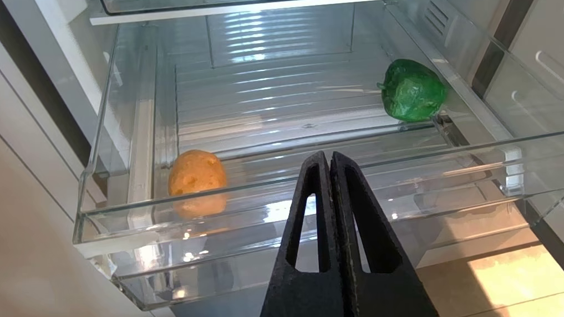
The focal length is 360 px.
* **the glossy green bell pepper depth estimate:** 45.9 centimeters
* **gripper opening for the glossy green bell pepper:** 8.7 centimeters
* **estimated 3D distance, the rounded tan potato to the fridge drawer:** 12.2 centimeters
